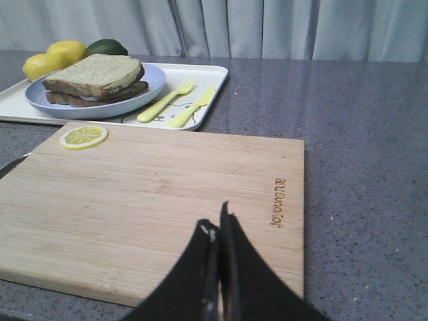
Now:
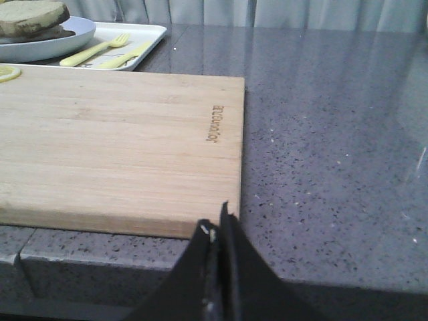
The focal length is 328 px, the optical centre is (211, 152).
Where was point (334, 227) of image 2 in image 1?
out of view
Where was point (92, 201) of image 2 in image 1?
hidden
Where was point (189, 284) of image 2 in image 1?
on the gripper
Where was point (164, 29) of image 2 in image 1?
[226, 70]
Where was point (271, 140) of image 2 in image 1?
[331, 217]
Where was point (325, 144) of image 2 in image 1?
[384, 225]
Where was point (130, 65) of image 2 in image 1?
[197, 120]
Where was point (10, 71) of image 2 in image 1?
[99, 133]
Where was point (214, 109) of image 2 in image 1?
[276, 183]
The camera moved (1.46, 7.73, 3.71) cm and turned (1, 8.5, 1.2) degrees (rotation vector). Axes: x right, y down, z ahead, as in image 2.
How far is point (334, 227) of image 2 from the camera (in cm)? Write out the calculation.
In image 1: out of view, so can't triangulate
Depth: about 20.3 cm
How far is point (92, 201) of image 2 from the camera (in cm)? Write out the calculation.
In image 1: hidden, so can't triangulate
Depth: about 19.6 cm
